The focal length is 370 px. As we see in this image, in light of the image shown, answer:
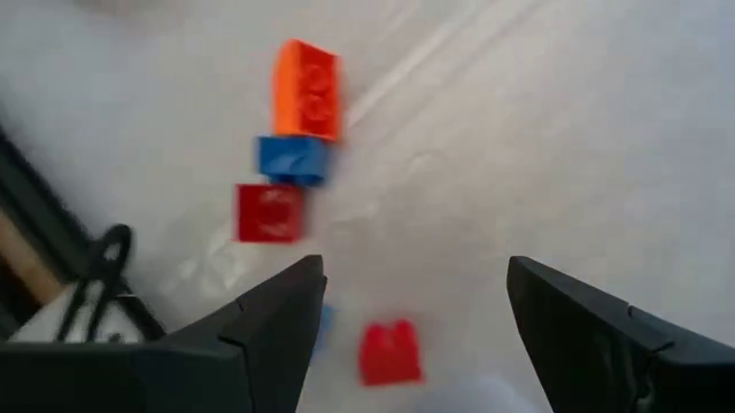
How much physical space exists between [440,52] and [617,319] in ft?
0.583

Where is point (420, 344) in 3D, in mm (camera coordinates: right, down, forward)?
(28, 76, 210)

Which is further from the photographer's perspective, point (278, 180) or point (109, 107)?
point (109, 107)

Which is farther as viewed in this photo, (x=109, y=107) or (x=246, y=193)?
(x=109, y=107)

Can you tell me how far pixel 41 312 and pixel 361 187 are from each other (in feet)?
0.625

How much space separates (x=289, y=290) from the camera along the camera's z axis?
3.19 inches

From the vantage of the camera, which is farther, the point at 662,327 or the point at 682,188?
the point at 682,188

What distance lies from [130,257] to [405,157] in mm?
176

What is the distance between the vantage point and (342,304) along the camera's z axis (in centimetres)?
21.3

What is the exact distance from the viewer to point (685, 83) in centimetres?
19.8

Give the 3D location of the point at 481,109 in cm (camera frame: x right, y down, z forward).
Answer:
(6.1, -5.6, 20.6)

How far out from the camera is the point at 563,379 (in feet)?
0.255

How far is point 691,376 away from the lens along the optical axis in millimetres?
49

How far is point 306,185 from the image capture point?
207 mm

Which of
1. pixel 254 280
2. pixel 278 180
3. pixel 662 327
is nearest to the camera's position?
pixel 662 327

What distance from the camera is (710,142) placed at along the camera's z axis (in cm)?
19.8

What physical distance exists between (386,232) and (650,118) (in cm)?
15.6

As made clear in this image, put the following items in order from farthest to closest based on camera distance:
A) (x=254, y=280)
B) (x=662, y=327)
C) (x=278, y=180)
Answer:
(x=254, y=280)
(x=278, y=180)
(x=662, y=327)

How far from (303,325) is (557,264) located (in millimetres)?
166

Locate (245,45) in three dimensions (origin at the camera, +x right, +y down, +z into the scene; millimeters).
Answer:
(-73, -96, 215)

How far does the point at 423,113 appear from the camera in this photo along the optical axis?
0.208 m

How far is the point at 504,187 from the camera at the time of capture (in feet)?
0.674

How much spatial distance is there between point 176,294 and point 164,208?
5.2 cm
